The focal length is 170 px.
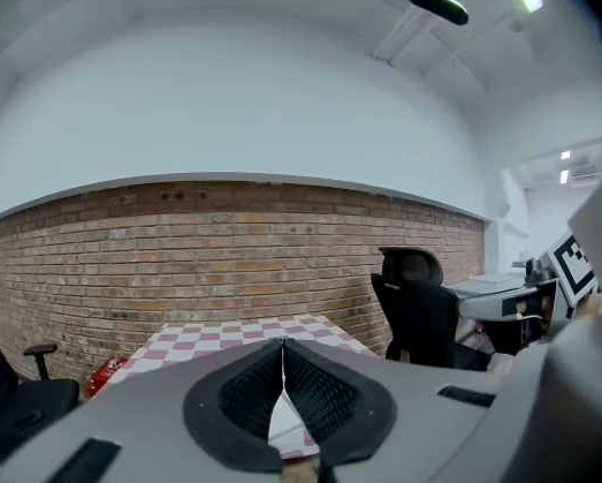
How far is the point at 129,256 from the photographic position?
604mm

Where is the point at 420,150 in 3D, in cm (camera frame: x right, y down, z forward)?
(90.8, -68.9, 112.5)

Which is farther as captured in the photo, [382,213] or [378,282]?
[382,213]

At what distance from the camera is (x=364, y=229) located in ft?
3.383

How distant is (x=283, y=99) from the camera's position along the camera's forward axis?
77.9cm

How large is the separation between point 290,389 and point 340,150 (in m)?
0.983

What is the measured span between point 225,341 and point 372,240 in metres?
0.955

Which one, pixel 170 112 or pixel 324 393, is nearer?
pixel 324 393

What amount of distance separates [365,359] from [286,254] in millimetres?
795

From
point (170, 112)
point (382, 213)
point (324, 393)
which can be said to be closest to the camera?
point (324, 393)

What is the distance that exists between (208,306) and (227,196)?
0.535 m

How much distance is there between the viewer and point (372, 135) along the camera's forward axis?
956mm

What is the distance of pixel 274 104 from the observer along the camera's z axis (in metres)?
0.760

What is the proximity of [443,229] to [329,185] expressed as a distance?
124.1 centimetres

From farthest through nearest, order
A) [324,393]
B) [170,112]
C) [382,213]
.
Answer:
[382,213] > [170,112] > [324,393]

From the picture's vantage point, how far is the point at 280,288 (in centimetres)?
83.8

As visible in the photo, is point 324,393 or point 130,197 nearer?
point 324,393

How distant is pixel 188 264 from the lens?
2.304 ft

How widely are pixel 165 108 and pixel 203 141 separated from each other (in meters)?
0.299

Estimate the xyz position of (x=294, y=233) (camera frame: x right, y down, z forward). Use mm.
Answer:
(-35, -41, 883)

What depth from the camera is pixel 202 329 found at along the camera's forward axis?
2.081ft

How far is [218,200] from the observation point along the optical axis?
2.526 feet

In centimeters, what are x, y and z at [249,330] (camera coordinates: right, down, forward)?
(-21.7, 37.9, 66.6)
